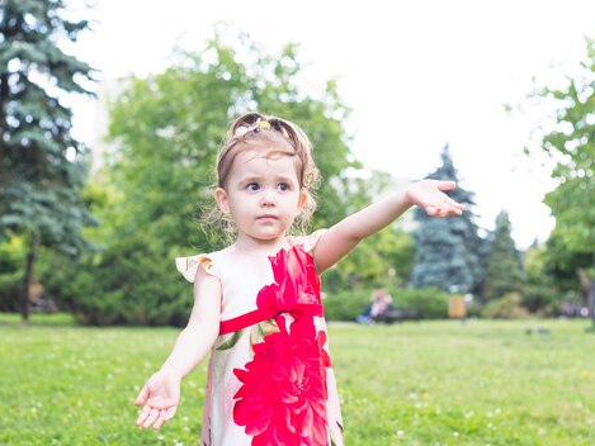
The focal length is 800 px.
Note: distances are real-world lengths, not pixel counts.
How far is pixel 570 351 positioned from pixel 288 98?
15.6m

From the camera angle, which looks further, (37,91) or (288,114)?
(288,114)

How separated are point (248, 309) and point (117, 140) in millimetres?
30061

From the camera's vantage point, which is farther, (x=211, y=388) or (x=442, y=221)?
(x=442, y=221)

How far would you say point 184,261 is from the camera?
2998mm

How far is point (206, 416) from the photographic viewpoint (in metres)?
2.99

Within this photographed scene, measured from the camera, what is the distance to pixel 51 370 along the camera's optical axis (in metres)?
9.39

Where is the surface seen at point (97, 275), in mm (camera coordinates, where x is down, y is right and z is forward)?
(1480, -5632, 22215)

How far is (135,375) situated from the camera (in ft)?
30.1

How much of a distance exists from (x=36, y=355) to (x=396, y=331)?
15035 mm

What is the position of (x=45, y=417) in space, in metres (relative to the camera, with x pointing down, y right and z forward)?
(1.57, -2.04, 6.36)

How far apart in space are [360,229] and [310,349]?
468 millimetres

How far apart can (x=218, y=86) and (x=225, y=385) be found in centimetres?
2519

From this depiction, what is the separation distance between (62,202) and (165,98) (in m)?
7.57

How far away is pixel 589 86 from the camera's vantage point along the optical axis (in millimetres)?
18989

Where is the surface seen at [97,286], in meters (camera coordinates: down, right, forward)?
(1.78, -5.56, 21.92)

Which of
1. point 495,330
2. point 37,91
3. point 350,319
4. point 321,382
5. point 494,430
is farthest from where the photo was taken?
point 350,319

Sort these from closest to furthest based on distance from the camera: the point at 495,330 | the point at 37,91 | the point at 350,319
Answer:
1. the point at 37,91
2. the point at 495,330
3. the point at 350,319

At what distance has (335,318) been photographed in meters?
36.4

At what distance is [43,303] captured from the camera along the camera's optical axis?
34.0 metres

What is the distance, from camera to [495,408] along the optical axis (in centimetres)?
752

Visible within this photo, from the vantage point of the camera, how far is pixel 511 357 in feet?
43.7

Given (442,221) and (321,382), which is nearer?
(321,382)
